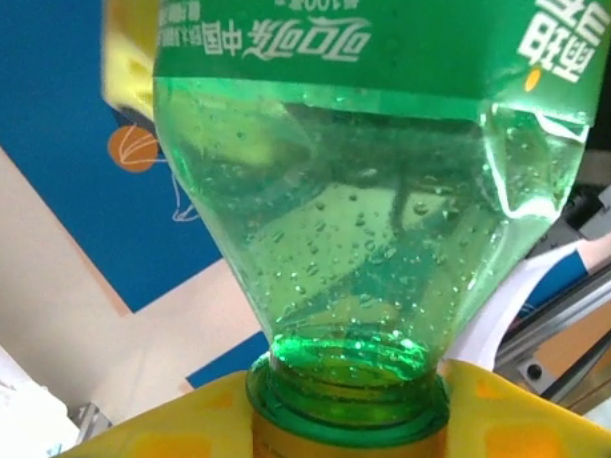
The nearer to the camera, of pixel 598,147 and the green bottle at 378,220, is the green bottle at 378,220.
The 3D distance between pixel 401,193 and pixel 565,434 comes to 4 cm.
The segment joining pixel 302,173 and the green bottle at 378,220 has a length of 1 cm.
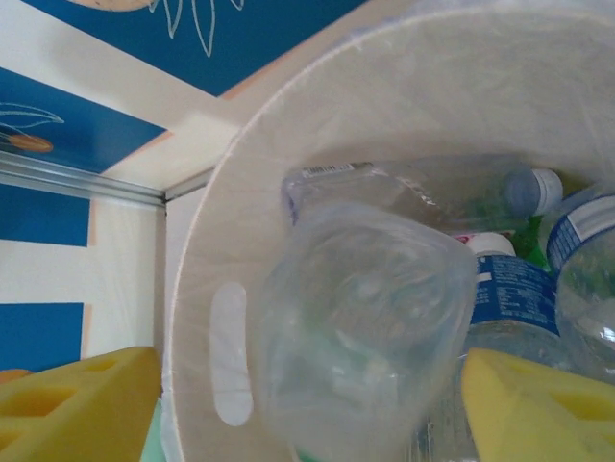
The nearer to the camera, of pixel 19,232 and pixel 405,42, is pixel 405,42.
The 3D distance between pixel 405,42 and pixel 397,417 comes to 16 cm.
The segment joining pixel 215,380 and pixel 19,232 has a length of 62 cm.
